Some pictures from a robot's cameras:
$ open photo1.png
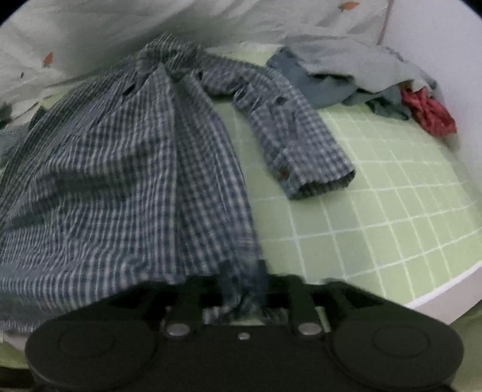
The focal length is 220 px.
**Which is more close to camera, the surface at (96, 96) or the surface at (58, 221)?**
the surface at (58, 221)

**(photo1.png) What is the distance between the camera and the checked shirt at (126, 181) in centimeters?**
21.5 centimeters

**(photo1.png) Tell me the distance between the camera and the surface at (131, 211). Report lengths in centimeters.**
20.0 centimeters

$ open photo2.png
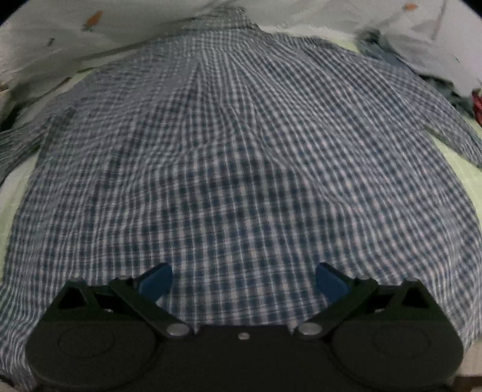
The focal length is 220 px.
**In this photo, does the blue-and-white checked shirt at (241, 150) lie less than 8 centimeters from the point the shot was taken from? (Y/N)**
N

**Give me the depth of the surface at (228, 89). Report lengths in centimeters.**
21.8 centimeters

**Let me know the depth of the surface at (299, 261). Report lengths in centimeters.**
13.7 centimeters

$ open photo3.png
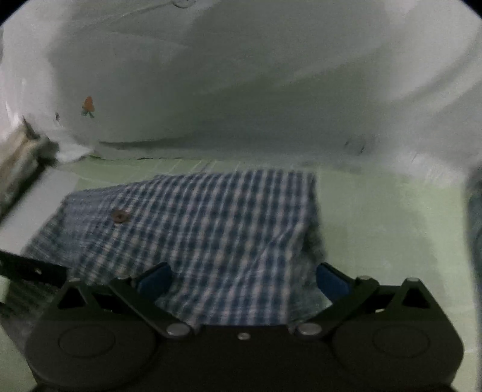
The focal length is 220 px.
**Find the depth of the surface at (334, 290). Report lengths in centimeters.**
10.2 centimeters

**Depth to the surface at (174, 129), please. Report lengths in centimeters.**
28.9 centimeters

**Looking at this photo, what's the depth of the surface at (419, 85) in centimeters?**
15.7 centimeters

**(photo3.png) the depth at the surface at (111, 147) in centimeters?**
35.1 centimeters

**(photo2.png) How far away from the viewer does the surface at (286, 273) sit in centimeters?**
13.3 centimeters

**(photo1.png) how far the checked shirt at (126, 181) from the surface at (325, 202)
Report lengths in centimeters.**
21.1 centimeters

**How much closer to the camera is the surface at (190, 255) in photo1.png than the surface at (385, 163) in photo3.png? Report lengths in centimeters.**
7.1 centimeters

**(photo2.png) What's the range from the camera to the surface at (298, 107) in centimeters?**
20.8 centimeters

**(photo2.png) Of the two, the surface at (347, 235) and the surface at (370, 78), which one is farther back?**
the surface at (370, 78)

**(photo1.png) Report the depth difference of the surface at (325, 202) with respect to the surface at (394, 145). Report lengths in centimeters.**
-6.5 centimeters

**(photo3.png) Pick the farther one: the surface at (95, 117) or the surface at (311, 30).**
the surface at (95, 117)

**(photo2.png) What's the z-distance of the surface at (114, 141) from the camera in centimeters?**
18.7 centimeters

